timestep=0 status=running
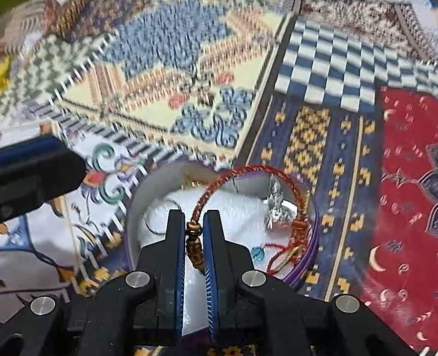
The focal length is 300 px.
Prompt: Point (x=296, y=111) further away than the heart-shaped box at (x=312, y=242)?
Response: yes

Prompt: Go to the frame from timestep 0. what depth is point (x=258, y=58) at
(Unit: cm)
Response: 23.4

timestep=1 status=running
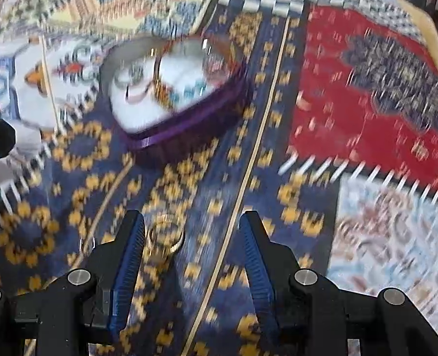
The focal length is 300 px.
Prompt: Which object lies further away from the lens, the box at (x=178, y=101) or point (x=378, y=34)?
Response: point (x=378, y=34)

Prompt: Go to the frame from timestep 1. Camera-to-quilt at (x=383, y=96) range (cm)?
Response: 18.8

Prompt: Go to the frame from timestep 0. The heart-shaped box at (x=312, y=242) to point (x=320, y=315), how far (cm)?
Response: 7.3

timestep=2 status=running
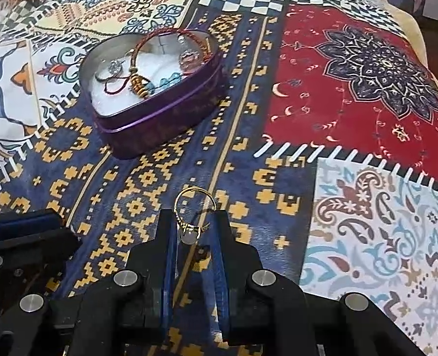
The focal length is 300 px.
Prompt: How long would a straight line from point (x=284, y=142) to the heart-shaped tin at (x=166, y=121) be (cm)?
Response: 6.9

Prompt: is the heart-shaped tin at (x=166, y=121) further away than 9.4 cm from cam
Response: yes

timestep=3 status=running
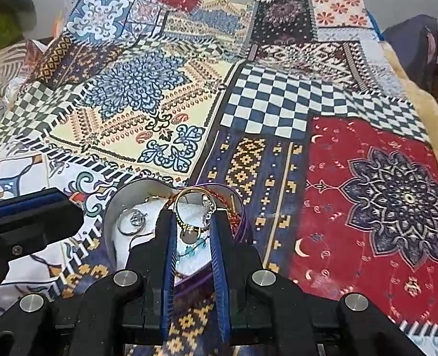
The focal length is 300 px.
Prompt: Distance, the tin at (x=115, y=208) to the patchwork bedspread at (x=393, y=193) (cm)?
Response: 21.7

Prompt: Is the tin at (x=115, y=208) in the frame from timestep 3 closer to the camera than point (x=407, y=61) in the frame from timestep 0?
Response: yes

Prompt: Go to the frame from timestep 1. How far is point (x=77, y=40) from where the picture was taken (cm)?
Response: 23.9

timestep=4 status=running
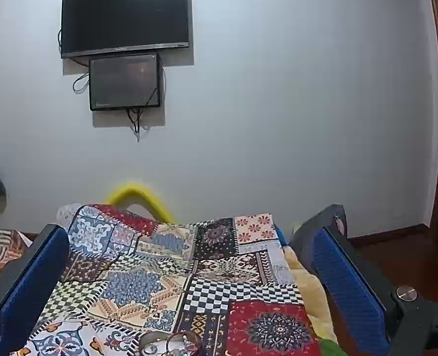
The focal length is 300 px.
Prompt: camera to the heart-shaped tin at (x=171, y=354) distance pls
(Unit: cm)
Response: 40.7

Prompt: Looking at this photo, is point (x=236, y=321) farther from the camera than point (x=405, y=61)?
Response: no

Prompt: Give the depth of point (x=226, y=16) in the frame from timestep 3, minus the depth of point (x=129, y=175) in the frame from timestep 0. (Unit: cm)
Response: 42.2

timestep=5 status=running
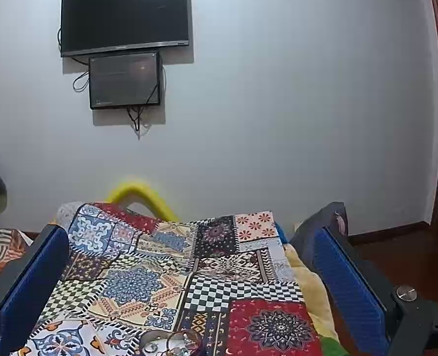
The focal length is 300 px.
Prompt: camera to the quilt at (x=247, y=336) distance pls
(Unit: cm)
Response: 45.7

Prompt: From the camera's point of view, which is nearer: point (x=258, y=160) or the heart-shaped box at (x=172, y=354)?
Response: heart-shaped box at (x=172, y=354)

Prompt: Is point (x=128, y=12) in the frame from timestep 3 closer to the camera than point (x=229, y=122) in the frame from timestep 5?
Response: yes

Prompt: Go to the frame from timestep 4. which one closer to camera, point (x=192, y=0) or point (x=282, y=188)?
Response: point (x=192, y=0)

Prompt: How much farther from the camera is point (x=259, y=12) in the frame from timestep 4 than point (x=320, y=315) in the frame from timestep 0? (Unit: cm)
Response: 142.6

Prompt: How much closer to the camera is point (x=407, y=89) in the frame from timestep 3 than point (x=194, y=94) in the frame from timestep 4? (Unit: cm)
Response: 118.6

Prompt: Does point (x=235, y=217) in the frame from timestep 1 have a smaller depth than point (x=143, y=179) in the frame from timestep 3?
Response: yes

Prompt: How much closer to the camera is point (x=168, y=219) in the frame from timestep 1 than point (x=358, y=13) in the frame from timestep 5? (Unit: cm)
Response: 137.2

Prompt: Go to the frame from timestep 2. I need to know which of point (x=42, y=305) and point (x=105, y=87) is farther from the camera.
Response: point (x=105, y=87)

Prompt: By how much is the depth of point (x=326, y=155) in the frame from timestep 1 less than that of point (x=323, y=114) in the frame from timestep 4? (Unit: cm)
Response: 149.6

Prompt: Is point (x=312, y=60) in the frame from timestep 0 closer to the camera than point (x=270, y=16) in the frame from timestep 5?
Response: yes

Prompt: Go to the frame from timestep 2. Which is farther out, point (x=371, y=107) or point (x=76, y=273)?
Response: point (x=371, y=107)

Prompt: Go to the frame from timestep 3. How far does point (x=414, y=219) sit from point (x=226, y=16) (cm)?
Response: 60.4

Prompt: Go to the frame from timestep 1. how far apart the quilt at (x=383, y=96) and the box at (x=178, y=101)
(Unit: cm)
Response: 14.4

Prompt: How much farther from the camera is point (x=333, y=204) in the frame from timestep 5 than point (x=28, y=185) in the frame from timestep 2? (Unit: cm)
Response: 145.1

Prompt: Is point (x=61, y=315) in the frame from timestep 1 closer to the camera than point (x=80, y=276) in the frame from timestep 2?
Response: yes

